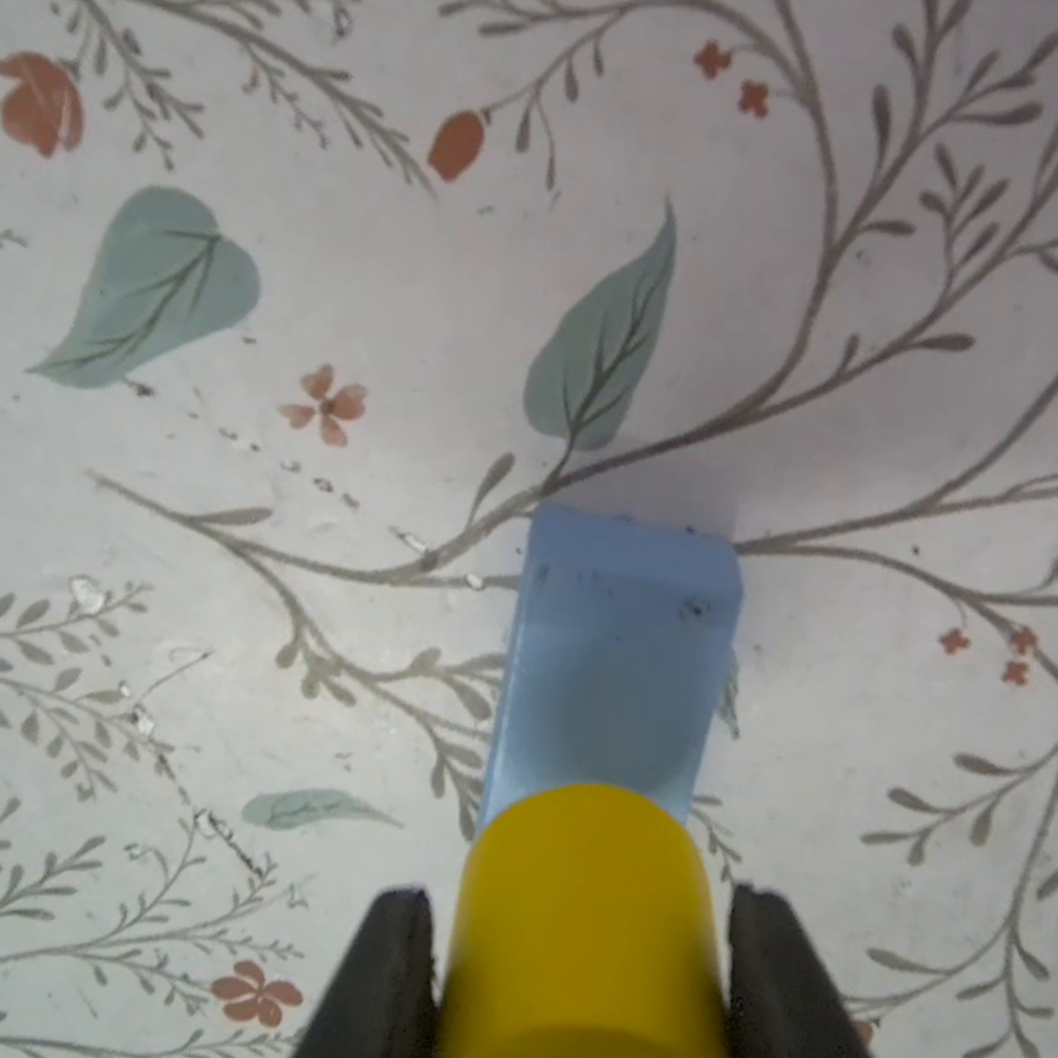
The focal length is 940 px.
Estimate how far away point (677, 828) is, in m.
0.103
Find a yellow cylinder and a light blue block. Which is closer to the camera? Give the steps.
Yellow cylinder: pixel (586, 1021), depth ≈ 7.8 cm
Light blue block: pixel (614, 659), depth ≈ 12.2 cm
Compare the depths: 7.8 < 12.2
Closer: yellow cylinder
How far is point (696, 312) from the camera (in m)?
0.123
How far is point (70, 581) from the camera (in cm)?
13.8
